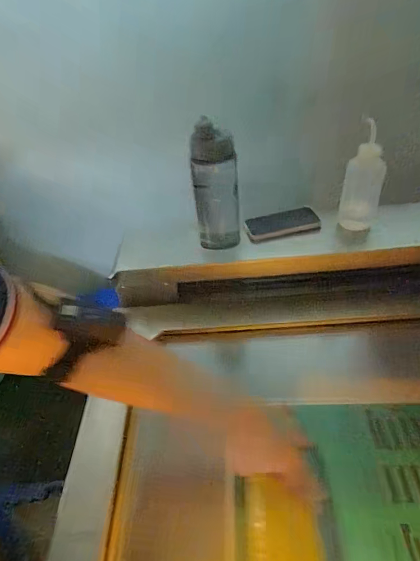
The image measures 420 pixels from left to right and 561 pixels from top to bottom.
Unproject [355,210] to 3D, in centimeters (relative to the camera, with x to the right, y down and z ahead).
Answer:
(32.9, -15.8, 78.1)

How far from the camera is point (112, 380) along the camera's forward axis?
379mm

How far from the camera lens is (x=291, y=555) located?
420 mm

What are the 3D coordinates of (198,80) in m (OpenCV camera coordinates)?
(-0.019, -0.338, 0.584)

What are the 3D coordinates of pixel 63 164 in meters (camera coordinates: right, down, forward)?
(-0.465, -0.367, 1.097)

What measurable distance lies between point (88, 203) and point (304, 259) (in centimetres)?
88.6

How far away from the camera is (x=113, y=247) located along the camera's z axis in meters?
1.433

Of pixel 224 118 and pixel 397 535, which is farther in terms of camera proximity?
pixel 224 118

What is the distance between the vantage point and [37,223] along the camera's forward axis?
141.9 centimetres

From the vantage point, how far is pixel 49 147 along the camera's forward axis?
3.438 feet

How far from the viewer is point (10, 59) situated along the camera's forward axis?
0.806 m

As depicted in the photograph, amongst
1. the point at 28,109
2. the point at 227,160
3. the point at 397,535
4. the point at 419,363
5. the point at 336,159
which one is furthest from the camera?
the point at 28,109

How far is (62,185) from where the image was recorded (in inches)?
46.52

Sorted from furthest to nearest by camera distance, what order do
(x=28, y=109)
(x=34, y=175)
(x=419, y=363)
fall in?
(x=34, y=175) > (x=28, y=109) > (x=419, y=363)

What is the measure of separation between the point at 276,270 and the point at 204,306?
0.594ft

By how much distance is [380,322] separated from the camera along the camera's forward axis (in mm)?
702

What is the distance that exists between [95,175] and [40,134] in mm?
191

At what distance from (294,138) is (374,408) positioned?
0.558 meters

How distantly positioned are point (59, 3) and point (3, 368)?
2.041ft

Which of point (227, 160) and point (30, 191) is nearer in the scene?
point (227, 160)

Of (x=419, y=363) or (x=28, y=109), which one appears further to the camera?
(x=28, y=109)

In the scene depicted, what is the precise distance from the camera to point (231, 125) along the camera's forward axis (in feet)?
2.353

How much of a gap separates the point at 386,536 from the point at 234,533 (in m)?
0.196
